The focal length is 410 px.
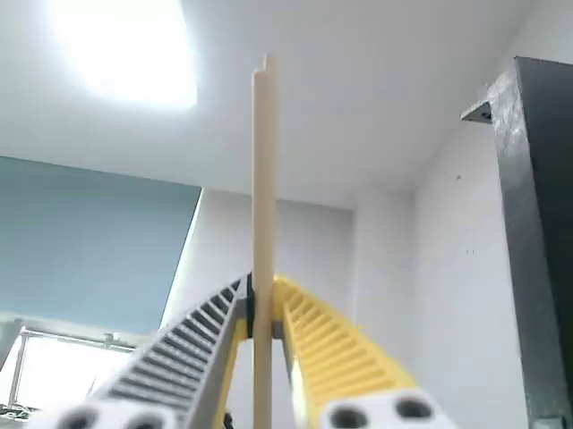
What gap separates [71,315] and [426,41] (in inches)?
89.41

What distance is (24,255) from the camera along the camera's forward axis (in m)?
2.507

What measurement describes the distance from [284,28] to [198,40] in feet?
1.217

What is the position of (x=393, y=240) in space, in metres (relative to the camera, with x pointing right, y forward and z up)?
(0.644, 2.247, -0.175)

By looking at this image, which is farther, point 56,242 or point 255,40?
point 56,242

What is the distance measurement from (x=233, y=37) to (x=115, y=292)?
5.221 ft

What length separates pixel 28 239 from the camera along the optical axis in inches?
100.76

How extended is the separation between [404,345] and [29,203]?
2464 mm

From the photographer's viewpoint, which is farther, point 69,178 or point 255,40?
point 69,178

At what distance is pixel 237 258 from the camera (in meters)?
2.344

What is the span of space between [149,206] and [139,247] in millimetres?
299

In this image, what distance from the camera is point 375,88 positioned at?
1808 mm

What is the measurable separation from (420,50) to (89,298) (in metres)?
2.152

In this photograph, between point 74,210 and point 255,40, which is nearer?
point 255,40

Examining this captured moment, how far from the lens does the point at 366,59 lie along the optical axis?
1.694 meters

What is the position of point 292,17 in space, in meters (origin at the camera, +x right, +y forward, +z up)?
(0.060, 1.578, 0.743)

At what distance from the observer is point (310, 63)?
1745 mm

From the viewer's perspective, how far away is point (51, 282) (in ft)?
7.935

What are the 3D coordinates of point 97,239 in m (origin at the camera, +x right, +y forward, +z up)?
(-1.133, 2.575, -0.189)

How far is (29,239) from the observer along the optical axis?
2.559 metres

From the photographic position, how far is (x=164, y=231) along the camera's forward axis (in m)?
2.619
